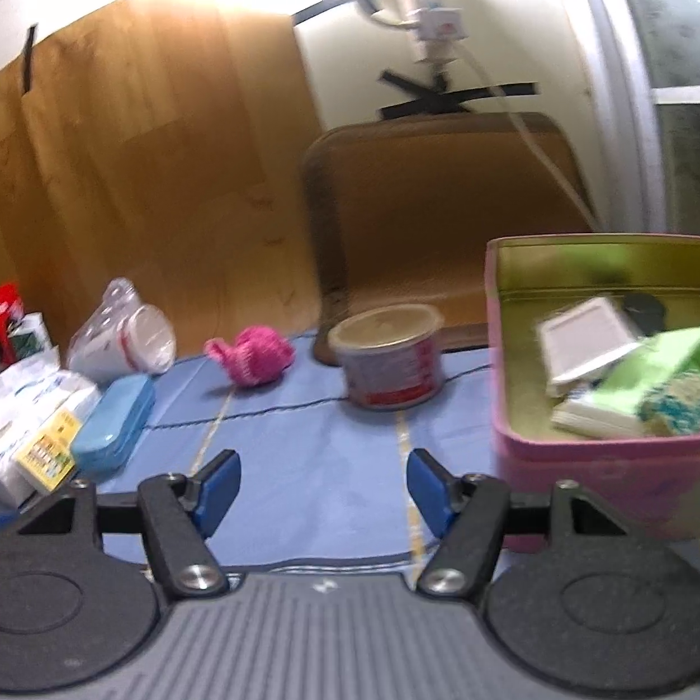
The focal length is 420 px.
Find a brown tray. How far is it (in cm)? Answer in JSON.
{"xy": [444, 224], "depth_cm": 47.0}
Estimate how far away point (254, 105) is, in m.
0.46
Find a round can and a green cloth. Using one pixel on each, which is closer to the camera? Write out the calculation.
Round can: at (391, 358), depth: about 28.9 cm
Green cloth: at (668, 364), depth: about 21.0 cm
Compare the depths: 21.0 < 28.9
Closer to the camera: green cloth
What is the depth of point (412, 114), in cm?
45.8
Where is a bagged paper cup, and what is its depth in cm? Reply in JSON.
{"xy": [131, 339], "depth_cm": 47.4}
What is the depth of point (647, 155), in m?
0.40
